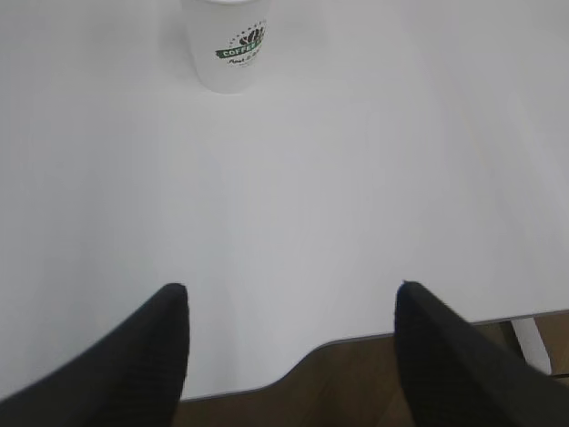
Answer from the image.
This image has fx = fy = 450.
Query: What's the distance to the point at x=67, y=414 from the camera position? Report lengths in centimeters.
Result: About 6.5 cm.
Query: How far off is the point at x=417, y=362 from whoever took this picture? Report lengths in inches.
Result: About 4.1 in.
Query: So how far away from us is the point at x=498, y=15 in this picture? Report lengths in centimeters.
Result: About 52.0 cm.
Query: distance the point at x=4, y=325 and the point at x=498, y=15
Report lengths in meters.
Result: About 0.579 m.
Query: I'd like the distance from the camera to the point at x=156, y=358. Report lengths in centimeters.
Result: About 9.6 cm.
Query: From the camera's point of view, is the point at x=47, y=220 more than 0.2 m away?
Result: Yes.
